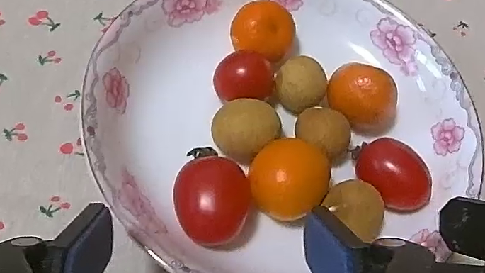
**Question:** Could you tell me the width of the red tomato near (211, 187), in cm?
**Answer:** 3.1 centimetres

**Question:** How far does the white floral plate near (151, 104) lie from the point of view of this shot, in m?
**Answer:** 0.248 metres

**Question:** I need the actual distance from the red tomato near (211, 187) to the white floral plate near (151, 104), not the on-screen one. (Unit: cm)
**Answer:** 6.1 centimetres

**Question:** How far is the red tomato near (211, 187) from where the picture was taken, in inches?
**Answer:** 8.0 inches

